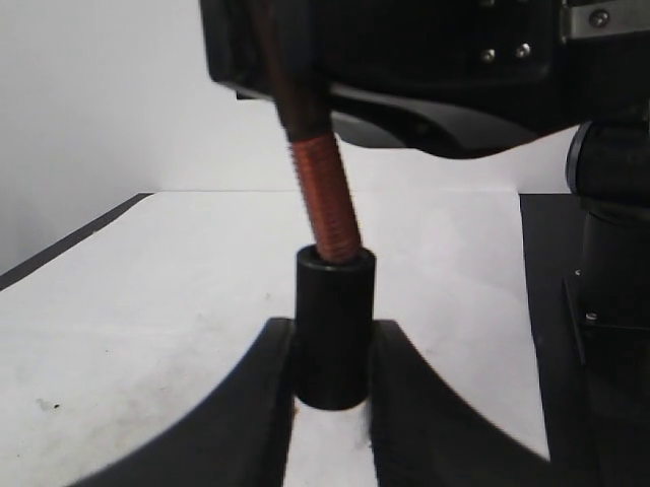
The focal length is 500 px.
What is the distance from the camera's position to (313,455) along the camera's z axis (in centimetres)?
33.1

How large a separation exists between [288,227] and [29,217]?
651 millimetres

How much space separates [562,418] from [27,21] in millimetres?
871

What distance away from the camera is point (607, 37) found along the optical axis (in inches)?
4.51

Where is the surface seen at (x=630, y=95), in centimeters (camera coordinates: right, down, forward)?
(7.1, -3.0, 11.9)

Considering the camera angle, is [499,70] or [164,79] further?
[164,79]

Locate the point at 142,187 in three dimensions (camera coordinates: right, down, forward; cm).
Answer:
(-32.0, -6.1, 87.9)

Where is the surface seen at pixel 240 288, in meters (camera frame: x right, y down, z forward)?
(-0.092, 0.072, 0.538)

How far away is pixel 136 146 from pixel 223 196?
17.2cm

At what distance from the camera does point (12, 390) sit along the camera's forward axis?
431 millimetres

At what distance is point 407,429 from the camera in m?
0.077

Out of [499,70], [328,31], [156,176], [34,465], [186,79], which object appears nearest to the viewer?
[328,31]

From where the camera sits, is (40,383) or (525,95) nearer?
(525,95)

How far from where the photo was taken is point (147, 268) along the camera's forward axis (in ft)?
2.002

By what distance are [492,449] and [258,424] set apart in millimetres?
33

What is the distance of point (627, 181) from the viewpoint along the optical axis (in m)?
0.344

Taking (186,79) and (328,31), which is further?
(186,79)

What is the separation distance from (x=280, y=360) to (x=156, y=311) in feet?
1.501

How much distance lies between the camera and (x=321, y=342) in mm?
104

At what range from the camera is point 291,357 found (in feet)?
0.340

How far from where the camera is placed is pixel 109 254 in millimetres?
663

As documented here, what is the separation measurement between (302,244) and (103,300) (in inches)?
9.11

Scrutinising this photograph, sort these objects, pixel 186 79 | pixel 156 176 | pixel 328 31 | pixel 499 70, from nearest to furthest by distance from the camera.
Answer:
pixel 328 31
pixel 499 70
pixel 186 79
pixel 156 176
